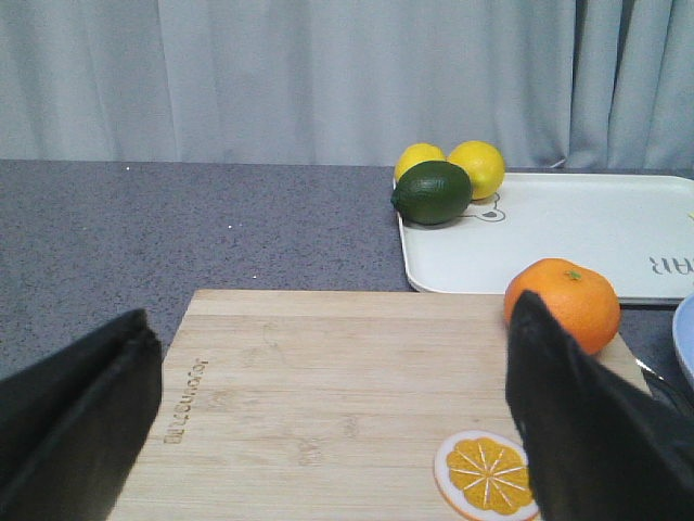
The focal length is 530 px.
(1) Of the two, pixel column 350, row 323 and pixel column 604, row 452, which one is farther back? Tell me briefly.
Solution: Pixel column 350, row 323, I'd say.
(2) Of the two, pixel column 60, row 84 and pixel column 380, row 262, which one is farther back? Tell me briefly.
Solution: Pixel column 60, row 84, I'd say.
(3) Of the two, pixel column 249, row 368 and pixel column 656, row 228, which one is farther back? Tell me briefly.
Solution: Pixel column 656, row 228, I'd say.
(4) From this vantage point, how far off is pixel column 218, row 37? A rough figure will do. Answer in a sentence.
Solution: It's roughly 65 cm from the lens.
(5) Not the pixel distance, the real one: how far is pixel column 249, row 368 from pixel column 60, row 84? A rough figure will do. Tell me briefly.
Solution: About 52 cm apart.
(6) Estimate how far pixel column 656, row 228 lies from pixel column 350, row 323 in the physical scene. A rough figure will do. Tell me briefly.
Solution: Roughly 38 cm.
